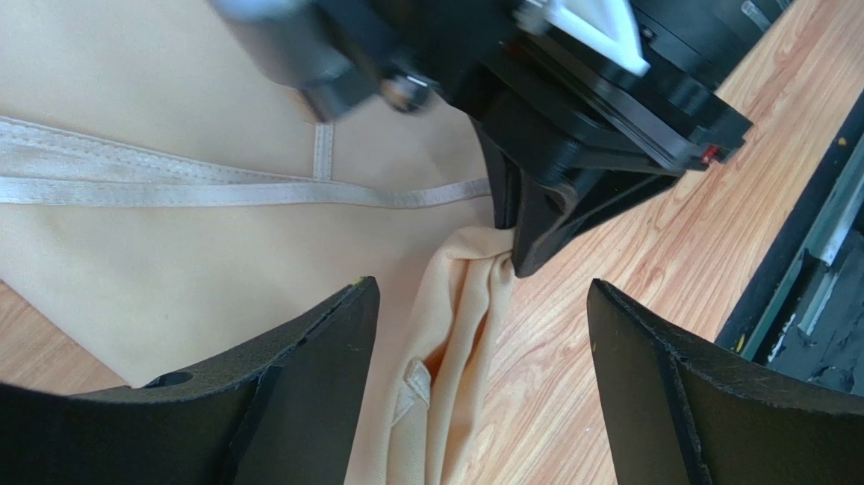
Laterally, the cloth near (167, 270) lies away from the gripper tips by 0.122 metres to the left.
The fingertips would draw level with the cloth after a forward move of 0.025 metres.
